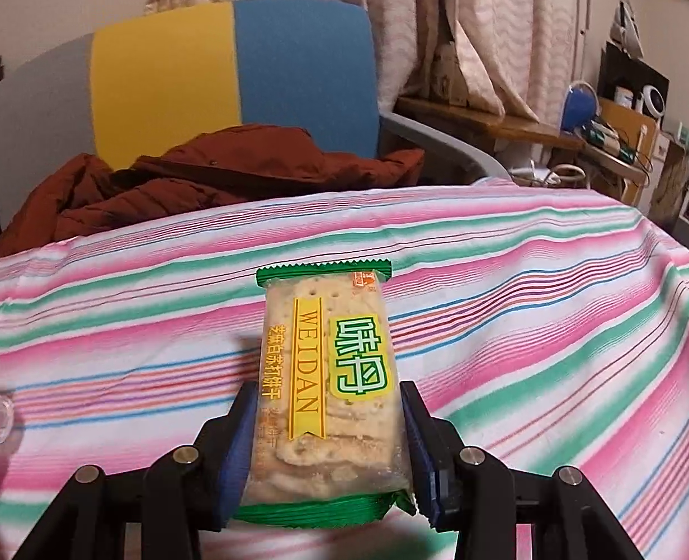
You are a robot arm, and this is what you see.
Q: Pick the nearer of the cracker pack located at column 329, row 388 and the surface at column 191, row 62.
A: The cracker pack located at column 329, row 388.
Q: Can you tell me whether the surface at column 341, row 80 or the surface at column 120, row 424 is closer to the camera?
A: The surface at column 120, row 424.
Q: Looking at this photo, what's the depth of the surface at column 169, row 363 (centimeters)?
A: 16.9 centimetres.
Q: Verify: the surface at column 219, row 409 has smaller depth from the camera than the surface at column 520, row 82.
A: Yes.
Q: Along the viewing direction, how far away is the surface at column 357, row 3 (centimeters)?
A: 80.3 centimetres.
